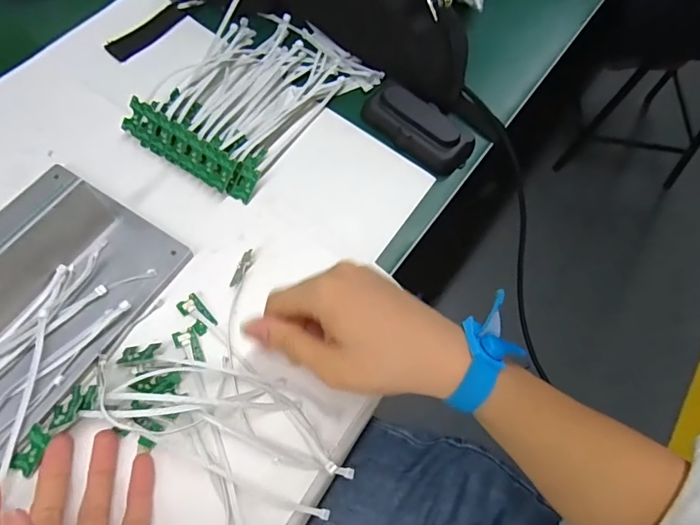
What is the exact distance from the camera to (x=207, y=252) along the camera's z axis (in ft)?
1.218

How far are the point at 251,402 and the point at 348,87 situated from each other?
0.308 meters

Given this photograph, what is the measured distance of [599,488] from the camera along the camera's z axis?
32.0 centimetres

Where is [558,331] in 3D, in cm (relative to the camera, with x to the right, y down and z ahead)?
(67.0, 22.2, 146.0)

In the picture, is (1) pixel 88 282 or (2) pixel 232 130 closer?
(1) pixel 88 282

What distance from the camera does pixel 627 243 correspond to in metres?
1.349

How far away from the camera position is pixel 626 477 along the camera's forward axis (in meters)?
0.313

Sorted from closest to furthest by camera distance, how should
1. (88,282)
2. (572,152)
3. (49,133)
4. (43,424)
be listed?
(43,424) → (88,282) → (49,133) → (572,152)

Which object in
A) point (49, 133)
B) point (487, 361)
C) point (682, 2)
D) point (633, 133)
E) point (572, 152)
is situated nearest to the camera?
point (487, 361)

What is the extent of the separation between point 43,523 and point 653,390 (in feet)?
4.823

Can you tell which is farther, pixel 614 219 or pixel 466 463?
pixel 614 219

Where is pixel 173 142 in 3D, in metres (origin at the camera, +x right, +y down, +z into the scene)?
(-0.149, -0.102, 0.390)

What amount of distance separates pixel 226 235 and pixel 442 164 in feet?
0.660

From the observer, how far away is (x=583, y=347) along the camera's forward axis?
140.5cm

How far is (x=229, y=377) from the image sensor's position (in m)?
0.332

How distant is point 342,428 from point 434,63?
0.333 m

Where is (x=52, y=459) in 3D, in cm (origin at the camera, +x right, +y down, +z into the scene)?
(-18.8, 12.5, 29.6)

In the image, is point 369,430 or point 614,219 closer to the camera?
point 369,430

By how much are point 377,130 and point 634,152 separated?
1.175 m

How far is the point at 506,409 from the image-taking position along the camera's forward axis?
0.316 m

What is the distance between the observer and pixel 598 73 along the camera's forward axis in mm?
1163

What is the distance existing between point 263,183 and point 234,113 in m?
0.071

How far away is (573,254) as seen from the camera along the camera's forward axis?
4.637 feet
